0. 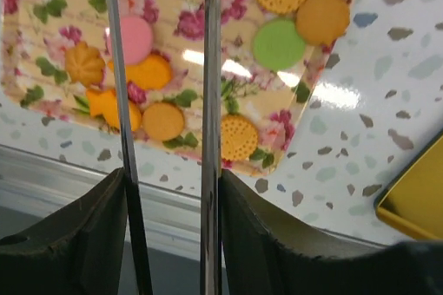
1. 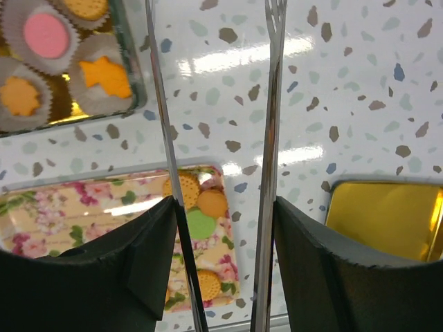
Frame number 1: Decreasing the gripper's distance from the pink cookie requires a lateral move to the left.
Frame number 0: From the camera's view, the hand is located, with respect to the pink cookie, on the right.
